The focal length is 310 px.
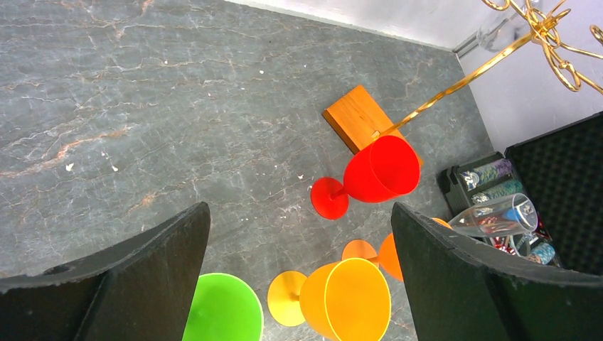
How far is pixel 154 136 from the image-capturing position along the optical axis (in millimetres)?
427

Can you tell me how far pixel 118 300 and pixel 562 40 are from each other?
975 millimetres

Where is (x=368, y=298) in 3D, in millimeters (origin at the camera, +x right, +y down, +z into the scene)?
(70, 142, 341)

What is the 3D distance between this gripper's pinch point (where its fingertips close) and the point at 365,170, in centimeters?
24.4

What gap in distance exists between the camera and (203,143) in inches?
17.96

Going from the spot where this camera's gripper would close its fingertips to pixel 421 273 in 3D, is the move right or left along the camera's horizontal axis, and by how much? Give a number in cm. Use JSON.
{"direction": "right", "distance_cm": 4.4}

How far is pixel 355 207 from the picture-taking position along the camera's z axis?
545 mm

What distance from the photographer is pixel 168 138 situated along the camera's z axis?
0.435 metres

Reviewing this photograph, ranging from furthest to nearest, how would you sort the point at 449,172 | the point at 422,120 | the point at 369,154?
the point at 422,120
the point at 449,172
the point at 369,154

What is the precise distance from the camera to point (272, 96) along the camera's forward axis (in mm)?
541

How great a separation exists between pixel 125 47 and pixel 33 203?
0.810 ft

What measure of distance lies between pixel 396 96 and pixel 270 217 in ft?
1.393

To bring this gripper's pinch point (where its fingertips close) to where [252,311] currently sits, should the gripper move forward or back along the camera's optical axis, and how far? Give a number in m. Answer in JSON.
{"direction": "forward", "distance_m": 0.117}

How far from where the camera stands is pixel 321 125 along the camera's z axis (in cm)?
57.0

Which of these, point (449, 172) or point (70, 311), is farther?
point (449, 172)

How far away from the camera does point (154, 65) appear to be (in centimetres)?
46.2

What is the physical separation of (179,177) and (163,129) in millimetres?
74

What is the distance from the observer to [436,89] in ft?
2.584

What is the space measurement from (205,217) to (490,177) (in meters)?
0.685

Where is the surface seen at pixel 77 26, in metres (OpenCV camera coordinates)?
(-0.323, -0.204, 0.428)

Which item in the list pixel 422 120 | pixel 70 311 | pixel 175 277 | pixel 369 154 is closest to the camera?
pixel 70 311

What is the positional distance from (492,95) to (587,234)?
41.4 centimetres

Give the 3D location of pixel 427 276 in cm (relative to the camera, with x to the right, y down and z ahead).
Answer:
(4.2, 3.7, 10.6)

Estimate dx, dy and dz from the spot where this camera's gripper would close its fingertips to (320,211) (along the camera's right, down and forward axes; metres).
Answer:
(0.025, 0.047, 0.358)

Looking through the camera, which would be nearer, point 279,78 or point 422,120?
point 279,78

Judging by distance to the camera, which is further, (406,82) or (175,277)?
(406,82)

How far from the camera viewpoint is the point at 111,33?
447 millimetres
